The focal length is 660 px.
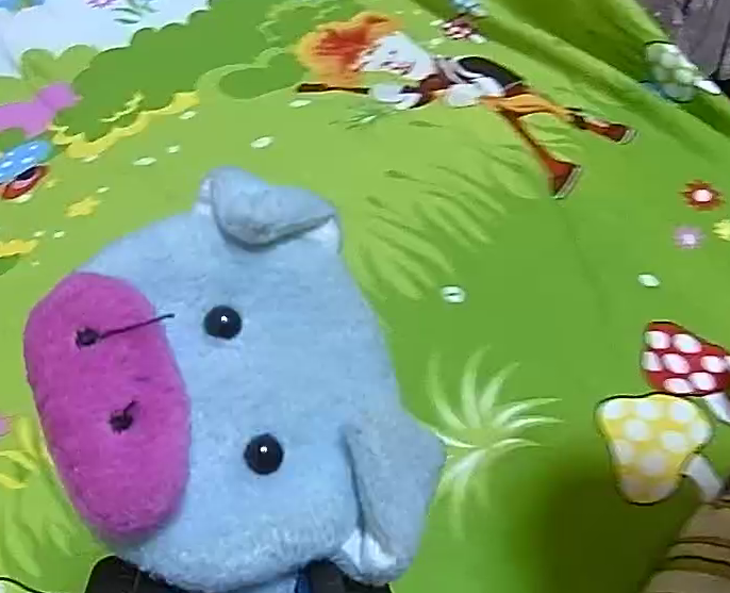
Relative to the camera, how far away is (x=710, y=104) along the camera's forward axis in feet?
1.486

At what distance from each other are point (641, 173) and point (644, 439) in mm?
204

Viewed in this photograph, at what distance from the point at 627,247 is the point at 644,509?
0.161m

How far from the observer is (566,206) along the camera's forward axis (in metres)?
0.386

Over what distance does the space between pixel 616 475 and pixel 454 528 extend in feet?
0.263

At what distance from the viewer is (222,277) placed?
0.315 feet

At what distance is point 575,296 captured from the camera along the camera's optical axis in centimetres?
33.9

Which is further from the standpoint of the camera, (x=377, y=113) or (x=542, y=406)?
(x=377, y=113)

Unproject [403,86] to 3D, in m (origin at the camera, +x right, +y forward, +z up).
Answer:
(0.032, 0.465, 0.153)

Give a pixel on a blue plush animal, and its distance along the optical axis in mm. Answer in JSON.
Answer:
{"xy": [244, 382], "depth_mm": 90}

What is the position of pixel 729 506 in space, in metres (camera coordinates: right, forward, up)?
(0.172, 0.256, -0.090)

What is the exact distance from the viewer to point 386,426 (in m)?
0.095

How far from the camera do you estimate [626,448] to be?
28.1 cm

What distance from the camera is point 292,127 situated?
0.431 metres

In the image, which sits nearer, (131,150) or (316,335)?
(316,335)

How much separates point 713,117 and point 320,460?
1.614 feet

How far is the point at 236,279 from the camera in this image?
0.317 ft
